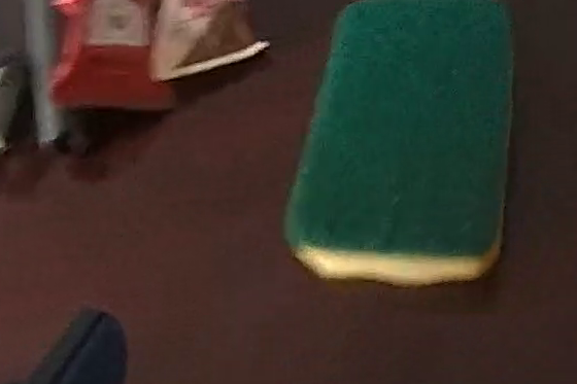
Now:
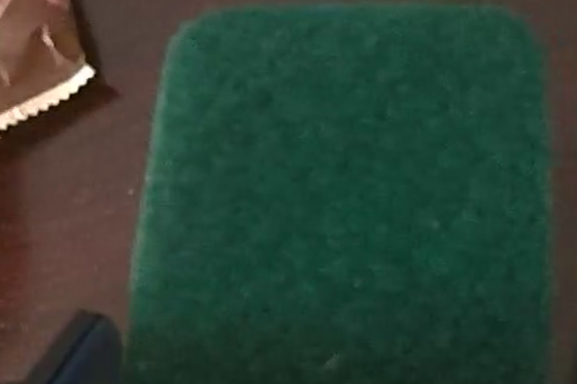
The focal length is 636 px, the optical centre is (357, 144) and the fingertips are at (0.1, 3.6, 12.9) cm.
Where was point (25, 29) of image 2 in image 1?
[226, 21]
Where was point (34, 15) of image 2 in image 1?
[232, 15]
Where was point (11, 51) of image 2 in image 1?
[217, 31]
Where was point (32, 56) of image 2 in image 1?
[228, 35]
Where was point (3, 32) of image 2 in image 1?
[214, 21]
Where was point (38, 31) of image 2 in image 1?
[232, 24]
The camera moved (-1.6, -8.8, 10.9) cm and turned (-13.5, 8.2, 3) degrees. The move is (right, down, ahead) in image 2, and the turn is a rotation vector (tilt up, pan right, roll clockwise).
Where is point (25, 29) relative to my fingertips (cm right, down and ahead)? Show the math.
In image 1: (226, 21)
Lens distortion: large, but it mostly cancels out here
Without the rotation = (226, 21) rotated by (13.5, -8.2, -3) degrees = (101, -144)
Parallax in y = -144 - 29 = -173 px
Pixels from centre = -144 - 144 = -288 px
Depth = (focal length * move down - pixels from centre * move ahead) / parallax = (636 * (-8.8) - (-288) * 10.9) / (-173) = (-5596.8 - (-3139.2)) / (-173) = -2457.6 / (-173) = 14.2 cm
Right of the camera: about -8.3 cm
Down from the camera: about -2.9 cm
From the fingertips = (right, down, depth) - fingertips = (-8.3, -2.9, 14.2) - (0.1, 3.6, 12.9) = (-8.4, -6.5, 1.3) cm
Between the fingers? no
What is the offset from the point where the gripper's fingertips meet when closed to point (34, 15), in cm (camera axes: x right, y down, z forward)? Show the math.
In image 1: (232, 15)
Lens distortion: large, but it mostly cancels out here
Without the rotation = (232, 15) rotated by (13.5, -8.2, -3) degrees = (107, -151)
Parallax in y = -151 - 15 = -166 px
Pixels from centre = -151 - 144 = -295 px
Depth = (focal length * move down - pixels from centre * move ahead) / parallax = (636 * (-8.8) - (-295) * 10.9) / (-166) = (-5596.8 - (-3215.5)) / (-166) = -2381.3 / (-166) = 14.3 cm
Right of the camera: about -8.1 cm
Down from the camera: about -3.2 cm
From the fingertips = (right, down, depth) - fingertips = (-8.1, -3.2, 14.3) - (0.1, 3.6, 12.9) = (-8.2, -6.8, 1.4) cm
Between the fingers? no
